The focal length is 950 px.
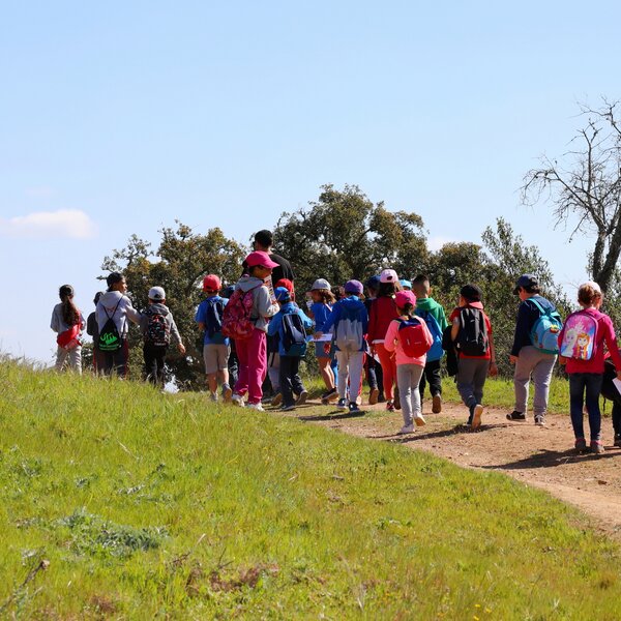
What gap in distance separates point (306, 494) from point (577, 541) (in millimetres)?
2243

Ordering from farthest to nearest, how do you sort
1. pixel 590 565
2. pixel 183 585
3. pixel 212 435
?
pixel 212 435, pixel 590 565, pixel 183 585

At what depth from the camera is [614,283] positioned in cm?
3123

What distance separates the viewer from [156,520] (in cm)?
628

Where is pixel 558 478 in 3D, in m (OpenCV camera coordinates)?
(2.74, 1.86, 10.52)

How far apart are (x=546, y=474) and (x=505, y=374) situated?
19067mm

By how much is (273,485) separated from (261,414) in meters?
4.60

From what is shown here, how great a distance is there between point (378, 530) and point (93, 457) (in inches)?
92.4

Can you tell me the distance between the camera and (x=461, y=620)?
5.54m

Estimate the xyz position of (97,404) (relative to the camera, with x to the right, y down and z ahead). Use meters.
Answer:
(-2.19, 0.96, 9.80)

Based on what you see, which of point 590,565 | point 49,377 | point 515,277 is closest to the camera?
point 590,565

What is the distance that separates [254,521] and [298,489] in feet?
5.47

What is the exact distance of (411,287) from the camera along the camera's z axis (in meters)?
15.9

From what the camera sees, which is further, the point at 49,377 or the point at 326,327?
the point at 326,327

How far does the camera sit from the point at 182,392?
14305 millimetres

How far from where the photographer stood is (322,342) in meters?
17.2

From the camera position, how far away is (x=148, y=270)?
51406mm

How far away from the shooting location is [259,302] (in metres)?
12.7

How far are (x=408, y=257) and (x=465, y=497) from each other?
45.0 m

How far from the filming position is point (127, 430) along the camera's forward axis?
344 inches

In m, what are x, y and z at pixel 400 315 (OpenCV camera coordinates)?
(1.27, 0.07, 13.52)

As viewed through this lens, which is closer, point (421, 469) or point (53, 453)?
point (53, 453)

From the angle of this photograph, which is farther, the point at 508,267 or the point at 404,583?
the point at 508,267
